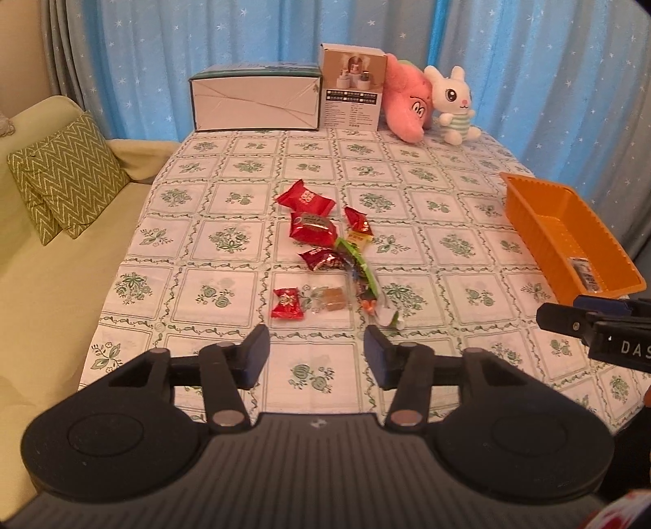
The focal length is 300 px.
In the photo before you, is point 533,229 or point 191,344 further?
point 533,229

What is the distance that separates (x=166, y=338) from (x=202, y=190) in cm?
25.7

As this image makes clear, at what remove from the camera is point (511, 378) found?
7.0cm

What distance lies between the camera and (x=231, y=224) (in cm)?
39.8

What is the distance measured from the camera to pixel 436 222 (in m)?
0.43

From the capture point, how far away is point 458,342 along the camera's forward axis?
289 mm

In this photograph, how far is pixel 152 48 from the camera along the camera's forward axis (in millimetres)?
817

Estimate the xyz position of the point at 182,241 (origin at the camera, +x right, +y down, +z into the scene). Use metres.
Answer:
(-0.173, -0.020, 0.366)

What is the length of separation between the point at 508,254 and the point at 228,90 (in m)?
0.60

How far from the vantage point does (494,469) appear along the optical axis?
1.54 inches

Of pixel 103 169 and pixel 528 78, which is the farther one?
pixel 103 169

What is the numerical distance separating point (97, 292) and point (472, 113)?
1108 millimetres

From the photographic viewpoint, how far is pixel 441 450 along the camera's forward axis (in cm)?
4.8

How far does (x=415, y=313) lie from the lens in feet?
1.03

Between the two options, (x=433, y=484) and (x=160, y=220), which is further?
(x=160, y=220)

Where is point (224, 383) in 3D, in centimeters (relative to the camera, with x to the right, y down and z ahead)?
(-2.5, 3.4, 7.4)

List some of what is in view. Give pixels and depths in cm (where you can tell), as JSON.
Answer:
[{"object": "green-and-white wrapper", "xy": [362, 273], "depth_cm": 31.3}, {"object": "white box", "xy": [256, 102], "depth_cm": 57.1}, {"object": "pink plush", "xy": [407, 102], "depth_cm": 60.2}, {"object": "small carton", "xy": [352, 88], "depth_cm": 57.8}, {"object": "clear-wrapped brown candy", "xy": [332, 299]}, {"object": "white bunny", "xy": [452, 104], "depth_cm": 57.4}]

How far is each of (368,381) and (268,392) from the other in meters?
0.09
